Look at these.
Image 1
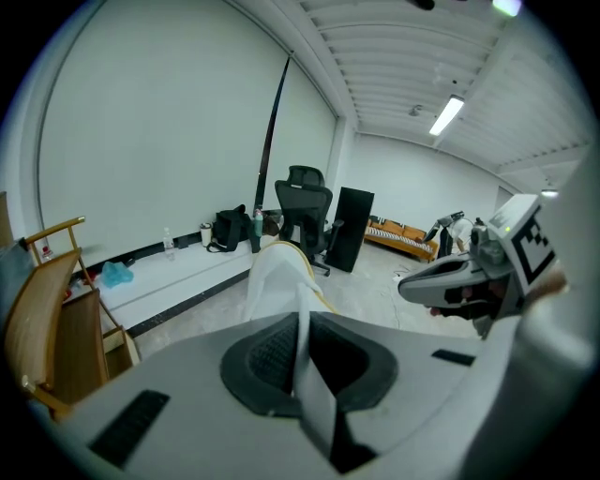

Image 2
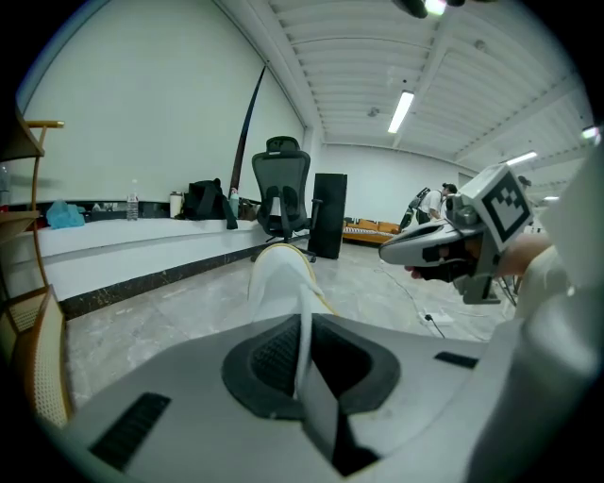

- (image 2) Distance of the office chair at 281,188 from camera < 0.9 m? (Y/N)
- N
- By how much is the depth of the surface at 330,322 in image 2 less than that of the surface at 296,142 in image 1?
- 1.57 m
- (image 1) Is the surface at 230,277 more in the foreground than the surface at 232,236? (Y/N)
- N
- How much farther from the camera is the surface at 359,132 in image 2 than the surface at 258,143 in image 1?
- 1.84 m
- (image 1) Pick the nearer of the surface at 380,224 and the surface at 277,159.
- the surface at 277,159
